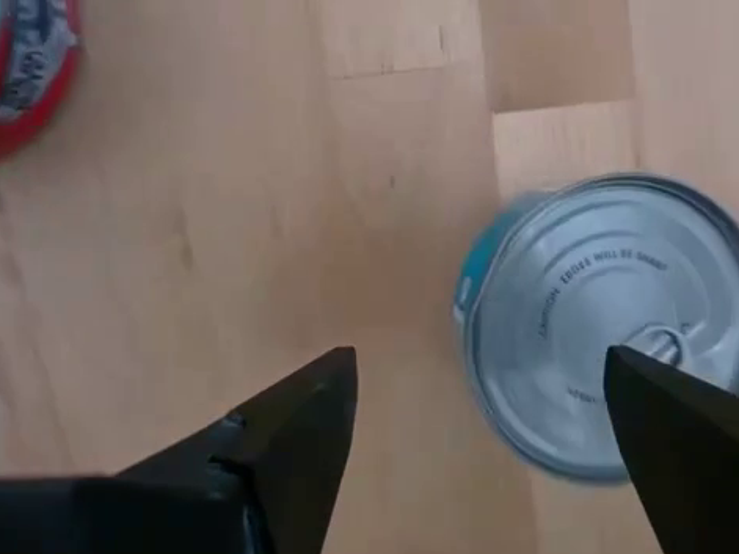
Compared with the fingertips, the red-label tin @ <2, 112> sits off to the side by 0.117 meters left.
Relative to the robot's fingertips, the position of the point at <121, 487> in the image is lower.
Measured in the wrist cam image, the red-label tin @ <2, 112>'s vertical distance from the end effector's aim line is 0.051 meters up.
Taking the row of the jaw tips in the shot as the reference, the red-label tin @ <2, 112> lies above it.
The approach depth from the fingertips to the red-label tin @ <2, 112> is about 0.033 meters.
